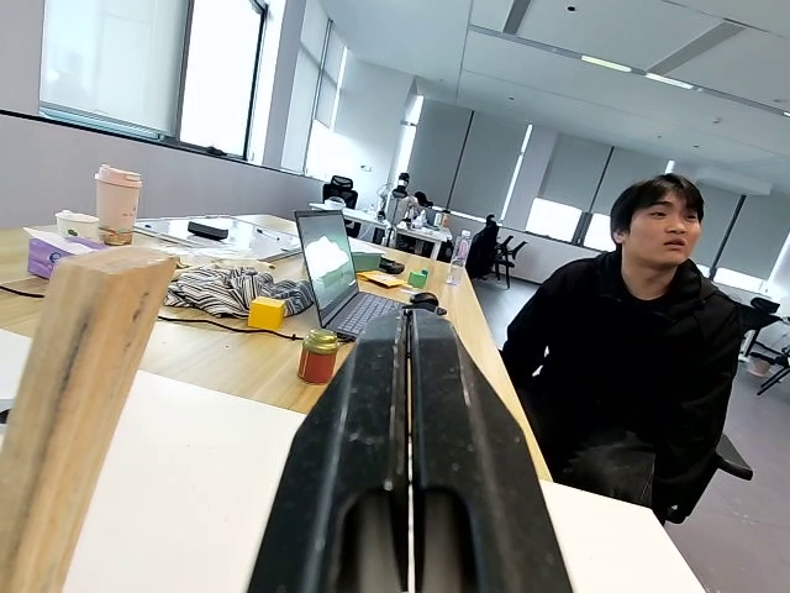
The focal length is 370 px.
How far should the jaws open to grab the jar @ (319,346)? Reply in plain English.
0.049 m wide.

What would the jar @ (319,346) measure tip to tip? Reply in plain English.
It's about 0.082 m long.

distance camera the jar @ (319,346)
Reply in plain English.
0.558 m or so.

